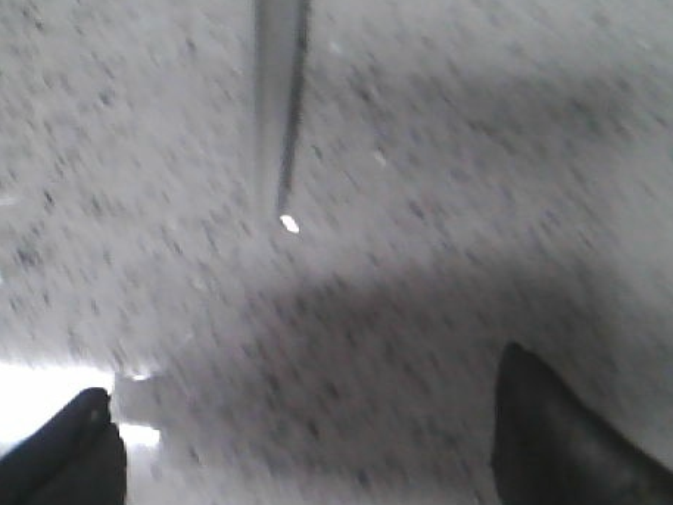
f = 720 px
Operator: please estimate depth for the point at 641,298
Answer in centimetres. No need to be exact.
Robot: About 20 cm
Operator: Can you estimate how far the point at 585,102 is from the point at 575,457, in centimetres? No need to be exact.
Robot: About 14 cm
Operator: I'd like to know which is nearer the camera: the point at 575,457 or the point at 585,102.
Robot: The point at 575,457
Operator: Estimate the distance from the camera to the point at 438,149. Answer in centimetres. No need to be exact.
Robot: About 20 cm
